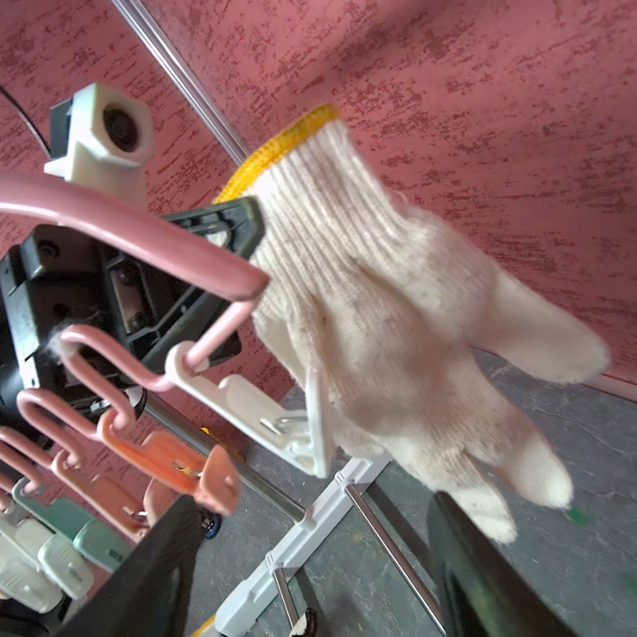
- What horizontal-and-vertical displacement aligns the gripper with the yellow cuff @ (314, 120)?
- right 0.0 cm, then up 8.8 cm
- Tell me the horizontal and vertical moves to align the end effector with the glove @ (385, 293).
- right 2.7 cm, then up 3.5 cm
